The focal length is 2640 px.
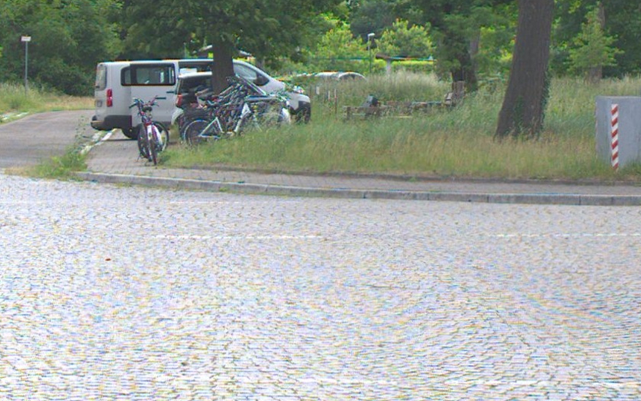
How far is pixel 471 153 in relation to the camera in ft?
116

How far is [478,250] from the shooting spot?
2190cm

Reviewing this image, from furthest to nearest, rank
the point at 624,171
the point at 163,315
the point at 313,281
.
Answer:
the point at 624,171, the point at 313,281, the point at 163,315

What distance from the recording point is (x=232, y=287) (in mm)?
18263

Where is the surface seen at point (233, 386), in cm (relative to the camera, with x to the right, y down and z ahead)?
(-41, 87, 1246)

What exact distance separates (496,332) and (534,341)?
0.51 m

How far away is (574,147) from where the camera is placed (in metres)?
40.3

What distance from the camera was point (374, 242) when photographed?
904 inches

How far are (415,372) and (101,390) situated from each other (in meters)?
1.81

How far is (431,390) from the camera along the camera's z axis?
494 inches

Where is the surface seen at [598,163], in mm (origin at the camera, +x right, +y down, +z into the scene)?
(3549, -482, 33947)

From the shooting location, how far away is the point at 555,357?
13.9 m

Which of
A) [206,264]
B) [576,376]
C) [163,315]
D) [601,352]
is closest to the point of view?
[576,376]

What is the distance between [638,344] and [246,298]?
3.29 m

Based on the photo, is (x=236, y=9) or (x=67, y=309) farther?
(x=236, y=9)

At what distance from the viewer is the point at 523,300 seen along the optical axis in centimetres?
1742

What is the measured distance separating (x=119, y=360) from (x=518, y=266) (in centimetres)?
738

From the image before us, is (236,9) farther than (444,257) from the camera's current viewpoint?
Yes

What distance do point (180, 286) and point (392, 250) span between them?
13.5 ft

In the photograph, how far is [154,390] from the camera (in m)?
12.3

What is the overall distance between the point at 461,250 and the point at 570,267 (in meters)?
1.83

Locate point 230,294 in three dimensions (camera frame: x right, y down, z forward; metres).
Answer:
(-0.59, 0.62, 17.56)
